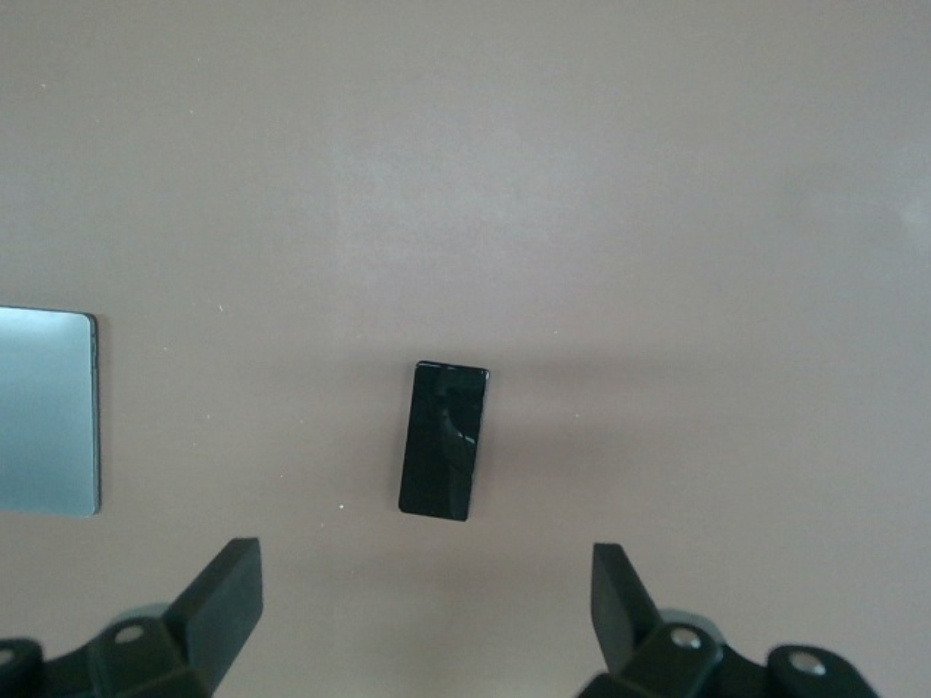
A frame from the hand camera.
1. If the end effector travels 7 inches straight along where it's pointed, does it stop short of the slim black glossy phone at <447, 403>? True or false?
true
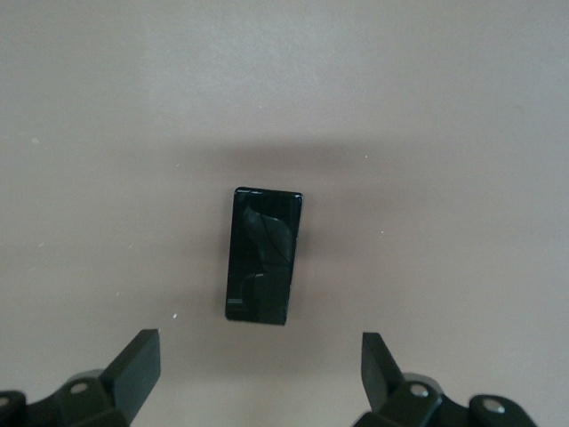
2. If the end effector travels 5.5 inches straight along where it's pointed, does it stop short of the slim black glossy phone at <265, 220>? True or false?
true
